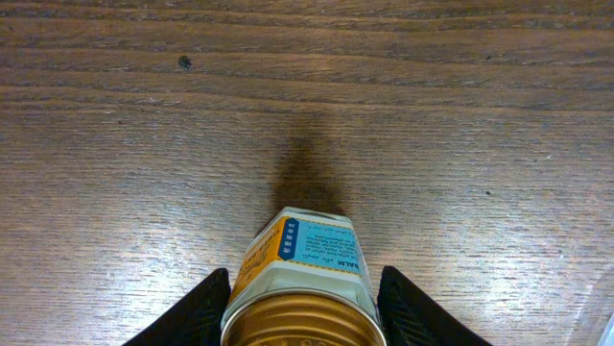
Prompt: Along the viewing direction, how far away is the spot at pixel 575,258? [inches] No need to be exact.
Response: ~4 in

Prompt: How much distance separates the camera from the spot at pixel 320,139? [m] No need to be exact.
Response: ~0.10 m

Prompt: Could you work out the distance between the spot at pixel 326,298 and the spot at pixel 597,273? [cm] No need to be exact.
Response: ~11 cm

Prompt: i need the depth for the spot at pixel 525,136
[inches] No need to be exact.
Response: ~4 in

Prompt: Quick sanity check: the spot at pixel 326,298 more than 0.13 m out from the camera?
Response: no

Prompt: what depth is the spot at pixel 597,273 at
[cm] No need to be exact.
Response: ~11 cm

